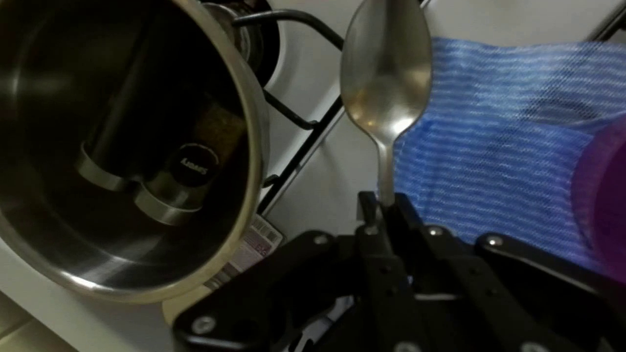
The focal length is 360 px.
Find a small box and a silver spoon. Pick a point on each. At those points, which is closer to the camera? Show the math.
Small box: pixel (257, 237), depth ≈ 27.0 cm
Silver spoon: pixel (387, 88), depth ≈ 16.3 cm
Compare the depths: 16.3 < 27.0
Closer: silver spoon
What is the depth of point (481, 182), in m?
0.239
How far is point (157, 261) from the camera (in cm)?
22.3
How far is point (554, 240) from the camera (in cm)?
22.1
